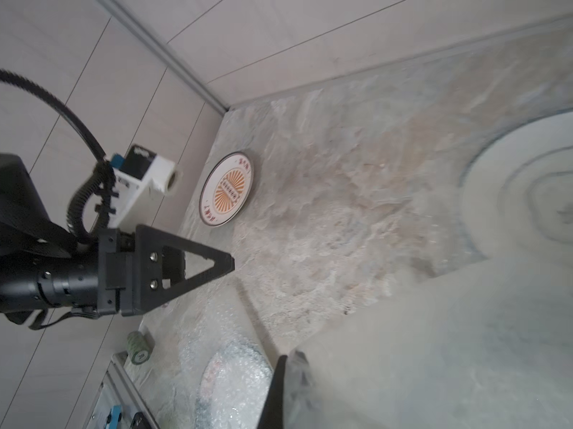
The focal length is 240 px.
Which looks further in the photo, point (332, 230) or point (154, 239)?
point (332, 230)

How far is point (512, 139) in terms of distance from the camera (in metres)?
0.271

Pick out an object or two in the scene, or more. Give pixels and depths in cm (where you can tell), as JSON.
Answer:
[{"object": "grey-ringed plate", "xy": [550, 207], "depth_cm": 23.4}, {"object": "bubble wrap", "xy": [438, 353]}, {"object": "sunburst plate", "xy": [228, 190], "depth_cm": 58.2}]

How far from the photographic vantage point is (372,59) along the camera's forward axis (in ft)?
1.413

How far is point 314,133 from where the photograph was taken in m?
0.477

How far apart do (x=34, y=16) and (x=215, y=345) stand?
0.702 metres

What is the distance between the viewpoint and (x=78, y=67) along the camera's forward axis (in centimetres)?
55.5

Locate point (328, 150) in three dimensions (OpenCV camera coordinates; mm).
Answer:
(77, -109, 440)

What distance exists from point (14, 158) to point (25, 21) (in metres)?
0.497

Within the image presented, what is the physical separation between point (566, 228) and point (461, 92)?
0.201 meters

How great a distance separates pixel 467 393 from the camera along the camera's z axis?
222 millimetres

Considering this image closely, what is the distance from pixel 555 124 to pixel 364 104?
0.246m

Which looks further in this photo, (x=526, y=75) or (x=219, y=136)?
(x=219, y=136)

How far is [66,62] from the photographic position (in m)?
0.540

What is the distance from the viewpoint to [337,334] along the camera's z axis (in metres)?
0.318

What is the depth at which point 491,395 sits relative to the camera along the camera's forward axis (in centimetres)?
21.2

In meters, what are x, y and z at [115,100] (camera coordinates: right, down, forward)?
(-0.419, -0.260, 0.607)

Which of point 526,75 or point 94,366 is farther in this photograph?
point 94,366
